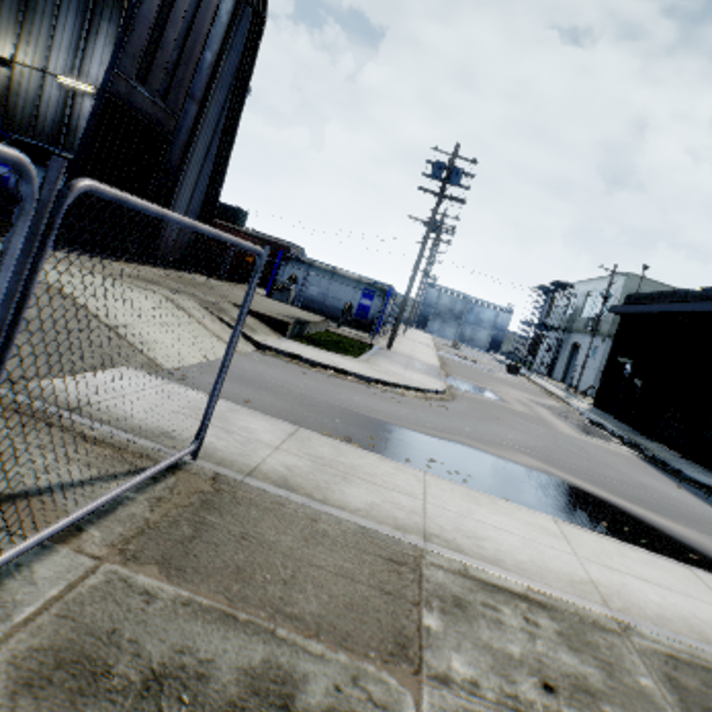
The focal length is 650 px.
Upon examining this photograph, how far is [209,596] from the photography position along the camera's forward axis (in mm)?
4354

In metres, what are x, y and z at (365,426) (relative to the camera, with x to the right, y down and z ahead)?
(0.20, 1.19, 12.11)

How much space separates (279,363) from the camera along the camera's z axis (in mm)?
16184

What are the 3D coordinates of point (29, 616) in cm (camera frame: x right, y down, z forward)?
(-164, 128, 361)

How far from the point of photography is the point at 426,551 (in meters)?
6.36

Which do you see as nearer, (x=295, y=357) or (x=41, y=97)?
(x=295, y=357)

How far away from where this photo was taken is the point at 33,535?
13.1 ft

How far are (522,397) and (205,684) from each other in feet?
93.3

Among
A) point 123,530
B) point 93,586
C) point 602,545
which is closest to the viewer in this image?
point 93,586

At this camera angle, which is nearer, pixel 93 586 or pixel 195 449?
pixel 93 586

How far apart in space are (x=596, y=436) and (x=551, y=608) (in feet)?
64.3

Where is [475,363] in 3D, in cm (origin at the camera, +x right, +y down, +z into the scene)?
(879, 23, 4761)

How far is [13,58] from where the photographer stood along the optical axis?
2694cm

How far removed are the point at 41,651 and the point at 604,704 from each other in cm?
351

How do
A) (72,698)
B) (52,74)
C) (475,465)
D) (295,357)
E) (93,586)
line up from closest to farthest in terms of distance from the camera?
(72,698) → (93,586) → (475,465) → (295,357) → (52,74)

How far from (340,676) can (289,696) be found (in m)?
0.41

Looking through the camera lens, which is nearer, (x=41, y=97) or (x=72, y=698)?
(x=72, y=698)

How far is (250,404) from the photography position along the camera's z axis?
427 inches

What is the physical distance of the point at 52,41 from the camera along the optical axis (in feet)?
87.0

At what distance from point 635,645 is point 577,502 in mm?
6173

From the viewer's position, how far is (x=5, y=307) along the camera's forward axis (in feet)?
9.29

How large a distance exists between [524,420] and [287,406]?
39.9 feet

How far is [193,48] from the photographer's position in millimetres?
20543
